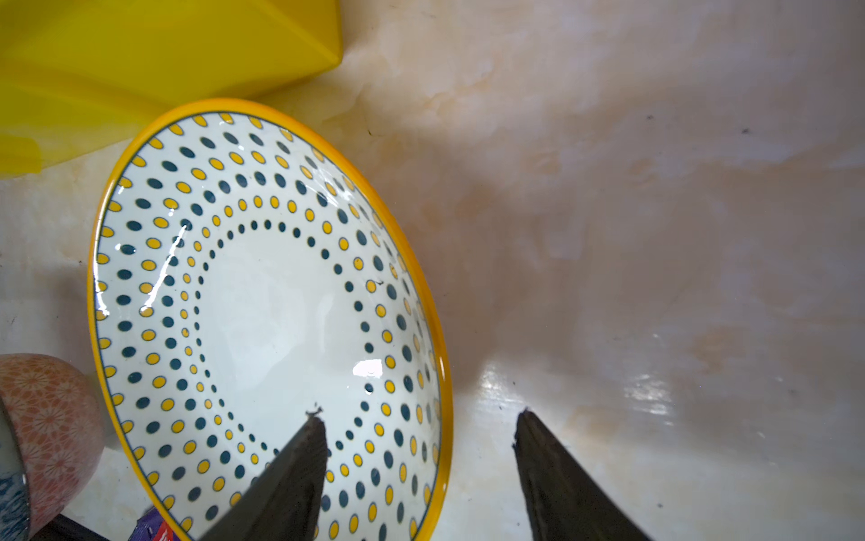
Question: How far do the arm's fingertips sit from the round dotted yellow-rimmed ceramic plate located at (280,304) (cm)? Round it. Leave out the unit.
Answer: 10

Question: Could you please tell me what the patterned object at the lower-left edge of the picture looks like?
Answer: A pink patterned bowl or cup

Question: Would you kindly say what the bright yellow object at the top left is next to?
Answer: It is next to the dotted plate.

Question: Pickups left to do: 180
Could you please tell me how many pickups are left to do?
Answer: 180 pickups

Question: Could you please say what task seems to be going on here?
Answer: Possibly picking up or moving dishes

